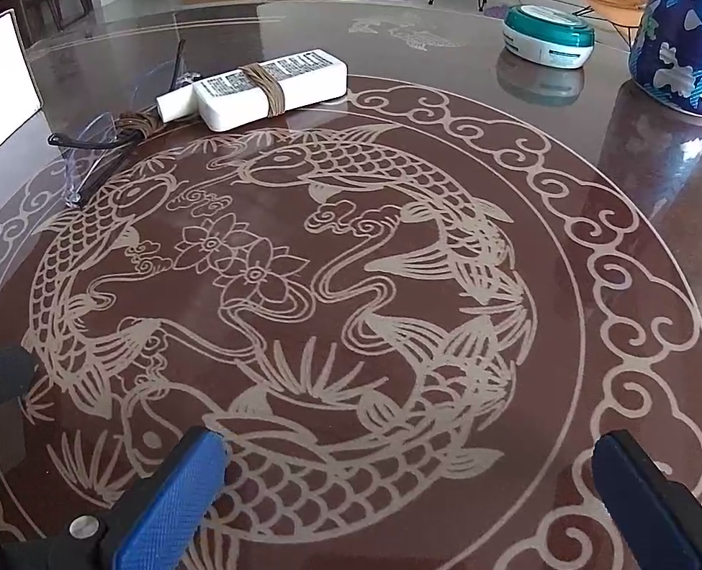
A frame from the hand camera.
**Guess how far the spot at column 613, row 471 is from the lens. In inches, please. Roughly is fine.**
3 inches

**Guess how far the spot at column 412, row 476 is from the lens. In inches, please. Roughly is fine.**
4 inches

**Guess how far the spot at column 190, row 247 is from the lens. In inches, please. Roughly is fine.**
7 inches

**Guess how far the spot at column 349, row 104 is from the lens. In inches, please. Roughly is fine.**
9 inches

**Guess how far the spot at column 507, row 463 is from the lens. In inches, please. Roughly is fine.**
4 inches

